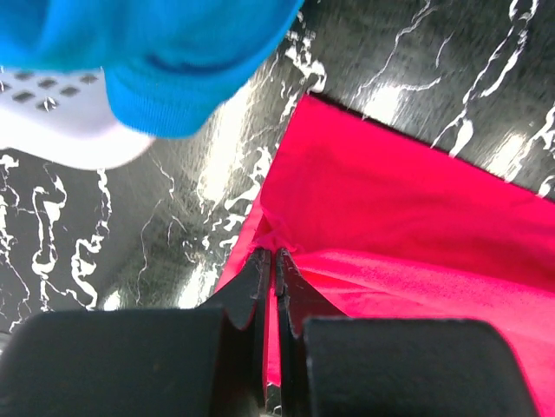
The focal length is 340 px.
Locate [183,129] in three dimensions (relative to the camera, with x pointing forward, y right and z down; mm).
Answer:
(120, -34, -29)

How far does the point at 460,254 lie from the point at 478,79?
4.87 inches

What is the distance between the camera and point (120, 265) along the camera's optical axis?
0.306m

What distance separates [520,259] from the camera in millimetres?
247

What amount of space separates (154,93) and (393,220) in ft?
0.621

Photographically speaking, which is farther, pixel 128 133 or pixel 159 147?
pixel 159 147

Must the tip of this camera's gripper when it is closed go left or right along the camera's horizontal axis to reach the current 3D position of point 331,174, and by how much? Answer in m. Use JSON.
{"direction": "right", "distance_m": 0.039}

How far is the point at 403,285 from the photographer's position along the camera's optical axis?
263mm

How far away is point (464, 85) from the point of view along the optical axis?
0.198 meters

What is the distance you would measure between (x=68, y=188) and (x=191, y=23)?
237 mm

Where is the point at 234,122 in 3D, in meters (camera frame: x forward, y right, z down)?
(0.226, -0.030, -0.060)

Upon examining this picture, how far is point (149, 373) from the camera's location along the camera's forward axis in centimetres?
3.3

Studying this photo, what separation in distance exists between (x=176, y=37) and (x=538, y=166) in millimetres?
234

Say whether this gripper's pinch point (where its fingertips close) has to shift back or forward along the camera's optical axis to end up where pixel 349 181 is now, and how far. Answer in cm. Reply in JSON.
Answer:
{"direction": "forward", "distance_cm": 8.9}

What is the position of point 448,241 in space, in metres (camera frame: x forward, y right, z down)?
(0.246, 0.125, 0.021)

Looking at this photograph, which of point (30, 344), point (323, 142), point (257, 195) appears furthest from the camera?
point (257, 195)

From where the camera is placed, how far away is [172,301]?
0.322 meters

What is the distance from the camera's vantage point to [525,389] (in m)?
0.029

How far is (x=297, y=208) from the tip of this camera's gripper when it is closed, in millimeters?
101

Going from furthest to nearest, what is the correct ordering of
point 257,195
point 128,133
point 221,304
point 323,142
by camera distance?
1. point 257,195
2. point 323,142
3. point 128,133
4. point 221,304

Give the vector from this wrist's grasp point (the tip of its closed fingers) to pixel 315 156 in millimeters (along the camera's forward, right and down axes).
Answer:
(84, 27, -57)

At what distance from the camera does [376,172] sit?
0.754 ft

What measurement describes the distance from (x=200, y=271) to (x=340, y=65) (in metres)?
0.200

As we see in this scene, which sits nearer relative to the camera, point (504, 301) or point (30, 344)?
point (30, 344)

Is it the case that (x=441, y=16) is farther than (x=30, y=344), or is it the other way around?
(x=441, y=16)

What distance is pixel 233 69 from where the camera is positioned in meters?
0.113

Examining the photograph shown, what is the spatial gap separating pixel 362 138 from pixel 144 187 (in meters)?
0.166
